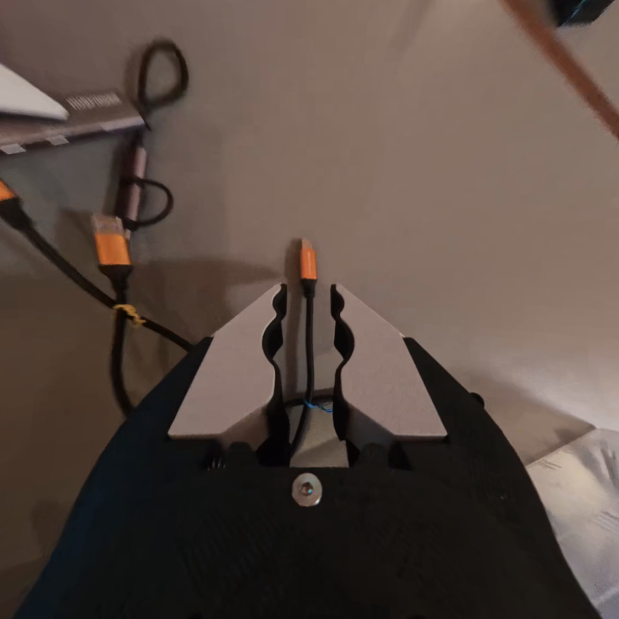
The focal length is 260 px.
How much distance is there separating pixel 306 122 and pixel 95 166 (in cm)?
14.0

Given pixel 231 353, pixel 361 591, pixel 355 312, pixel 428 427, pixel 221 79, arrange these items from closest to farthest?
pixel 361 591, pixel 428 427, pixel 231 353, pixel 355 312, pixel 221 79

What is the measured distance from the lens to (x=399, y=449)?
0.206 feet

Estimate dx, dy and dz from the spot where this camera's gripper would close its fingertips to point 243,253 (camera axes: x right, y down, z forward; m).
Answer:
(-0.043, -0.024, 0.019)

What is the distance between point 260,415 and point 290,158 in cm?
17.5

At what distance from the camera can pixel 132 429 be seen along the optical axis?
65 mm

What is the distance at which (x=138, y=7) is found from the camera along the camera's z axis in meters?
0.172

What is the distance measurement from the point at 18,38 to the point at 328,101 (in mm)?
194

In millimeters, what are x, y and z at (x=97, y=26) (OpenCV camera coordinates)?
(-136, -182, 167)

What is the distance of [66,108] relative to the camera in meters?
0.130

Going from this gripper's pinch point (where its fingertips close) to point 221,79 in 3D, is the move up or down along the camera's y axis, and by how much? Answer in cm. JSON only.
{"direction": "up", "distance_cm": 14.4}

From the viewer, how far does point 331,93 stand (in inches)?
7.49

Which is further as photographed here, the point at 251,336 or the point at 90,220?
the point at 90,220

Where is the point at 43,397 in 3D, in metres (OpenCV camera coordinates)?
(-0.151, 0.050, 0.148)

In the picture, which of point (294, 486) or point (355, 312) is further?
point (355, 312)

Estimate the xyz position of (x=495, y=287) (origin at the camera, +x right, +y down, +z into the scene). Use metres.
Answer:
(0.144, -0.017, 0.201)

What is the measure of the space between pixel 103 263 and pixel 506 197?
282 mm

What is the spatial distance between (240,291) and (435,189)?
6.53 inches

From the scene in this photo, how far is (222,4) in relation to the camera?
0.182m

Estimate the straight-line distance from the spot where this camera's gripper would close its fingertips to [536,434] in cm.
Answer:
21.0

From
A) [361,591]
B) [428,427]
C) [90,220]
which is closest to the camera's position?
[361,591]

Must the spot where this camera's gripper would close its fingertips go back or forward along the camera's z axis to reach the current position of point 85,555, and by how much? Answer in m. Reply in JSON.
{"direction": "back", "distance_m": 0.108}

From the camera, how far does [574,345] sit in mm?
209

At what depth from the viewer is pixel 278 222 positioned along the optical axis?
177mm

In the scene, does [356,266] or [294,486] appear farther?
[356,266]

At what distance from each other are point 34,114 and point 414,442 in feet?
0.675

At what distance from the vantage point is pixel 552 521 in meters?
0.195
